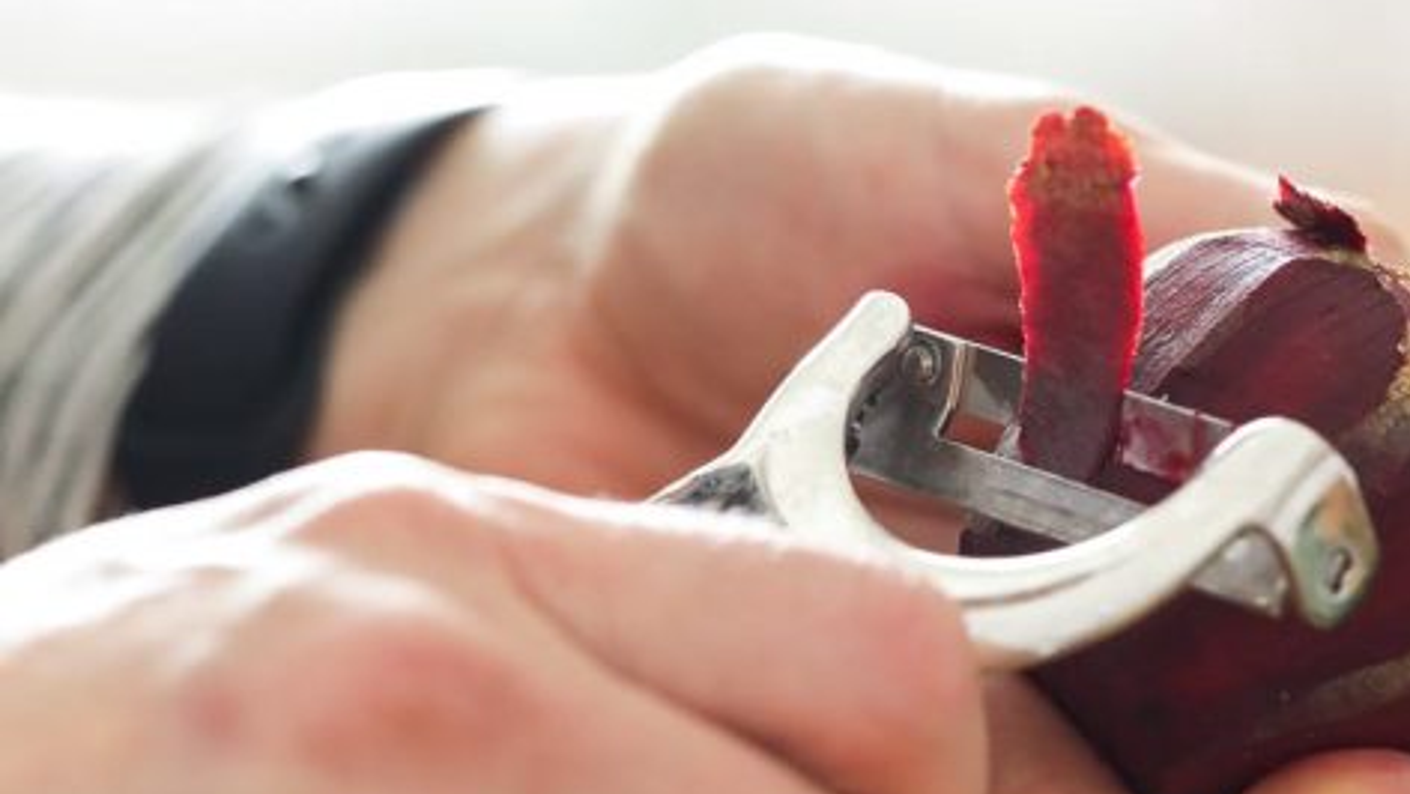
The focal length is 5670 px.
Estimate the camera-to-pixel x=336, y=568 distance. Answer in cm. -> About 52.8 cm
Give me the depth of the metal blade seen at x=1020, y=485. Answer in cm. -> About 59.3 cm
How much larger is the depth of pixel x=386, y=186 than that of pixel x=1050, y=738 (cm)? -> About 15.5 cm
